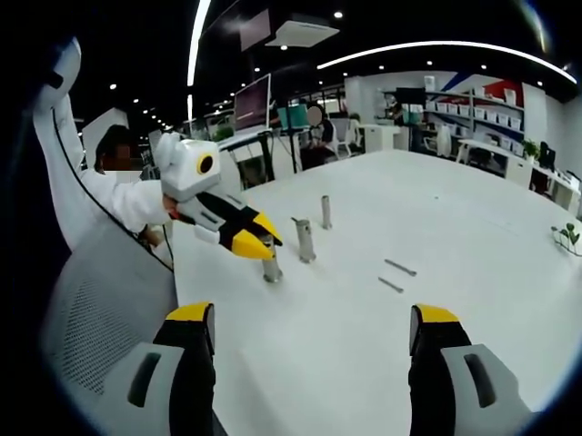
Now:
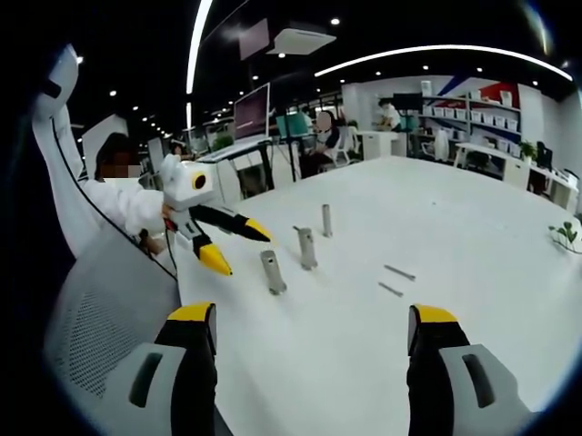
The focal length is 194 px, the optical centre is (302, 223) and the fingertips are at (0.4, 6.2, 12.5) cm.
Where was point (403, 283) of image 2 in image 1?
[403, 279]
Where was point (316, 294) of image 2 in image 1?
[315, 288]
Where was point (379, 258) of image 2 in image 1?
[379, 252]
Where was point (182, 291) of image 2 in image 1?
[178, 282]
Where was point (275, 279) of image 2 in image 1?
[273, 271]
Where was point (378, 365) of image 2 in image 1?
[378, 362]
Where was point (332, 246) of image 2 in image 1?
[331, 238]
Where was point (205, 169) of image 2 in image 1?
[211, 149]
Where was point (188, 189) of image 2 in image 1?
[192, 174]
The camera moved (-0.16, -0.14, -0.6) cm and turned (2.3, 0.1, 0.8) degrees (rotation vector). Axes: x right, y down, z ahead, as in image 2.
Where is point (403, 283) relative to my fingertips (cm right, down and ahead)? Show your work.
Same point in image 1: (403, 279)
Lens distortion: too large to triangulate
Depth ≈ 23.6 cm
Right of the camera ≈ 14.0 cm
Down from the camera ≈ 8.5 cm
Offset = (right, down, depth) − fingertips = (14.0, 8.5, 23.6) − (0.4, 6.2, 12.5) = (13.6, 2.3, 11.1) cm
Between the fingers? no
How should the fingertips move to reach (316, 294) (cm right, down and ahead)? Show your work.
Same point in image 1: (315, 288)
Lens distortion: small
With the camera's turn undone = (315, 288) rotated by (-2.3, -0.1, -0.8) degrees = (316, 297)
Parallax in y = 297 − 294 = 3 px, too small to triangulate
Depth ≈ 24.8 cm
Right of the camera ≈ 1.9 cm
Down from the camera ≈ 9.6 cm
Offset = (right, down, depth) − fingertips = (1.9, 9.6, 24.8) − (0.4, 6.2, 12.5) = (1.5, 3.4, 12.3) cm
Between the fingers? no
